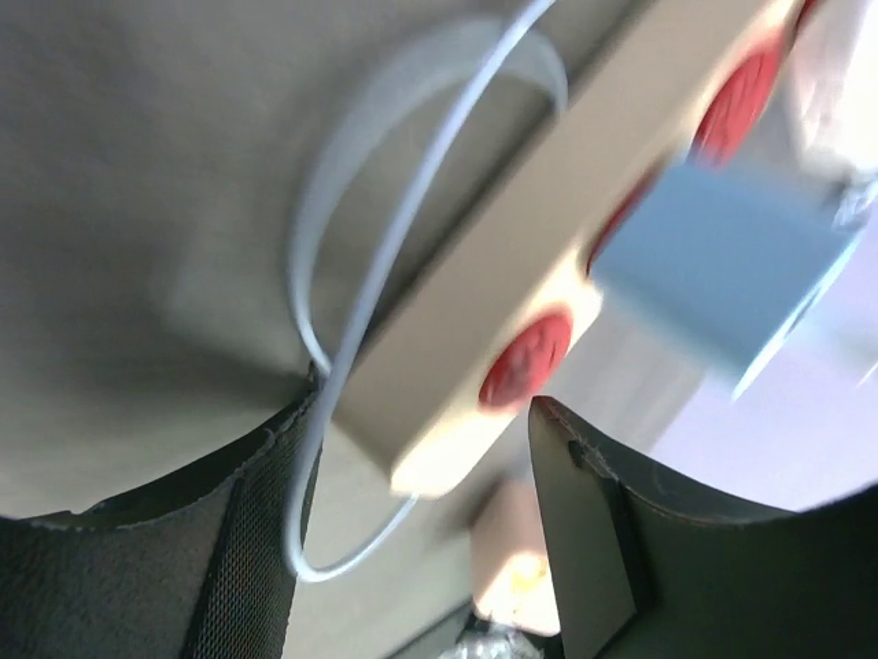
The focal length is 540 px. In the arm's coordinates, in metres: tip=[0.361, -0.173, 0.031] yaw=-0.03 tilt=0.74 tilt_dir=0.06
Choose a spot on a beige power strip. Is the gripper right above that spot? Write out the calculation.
Beige power strip: pixel (486, 326)
Spot straight below the gripper: (428, 398)
Gap right in the image ≈ 0.009 m
Gap up in the image ≈ 0.029 m
Image right, in the arm's axes = (cos(yaw), sin(yaw)) = (cos(-0.03), sin(-0.03)) = (1.000, -0.030)
Image up, in the arm's axes = (-sin(yaw), cos(yaw)) = (0.030, 1.000)
Move = gap right · image right + gap up · image up = 0.009 · (1.000, -0.030) + 0.029 · (0.030, 1.000) = (0.010, 0.029) m
New position = tip + move = (0.361, -0.173) + (0.010, 0.029) = (0.371, -0.144) m
Length of the move = √(0.010² + 0.029²) = 0.031 m
Lined up (within 0.02 m)? 0.031 ≥ 0.02, so no
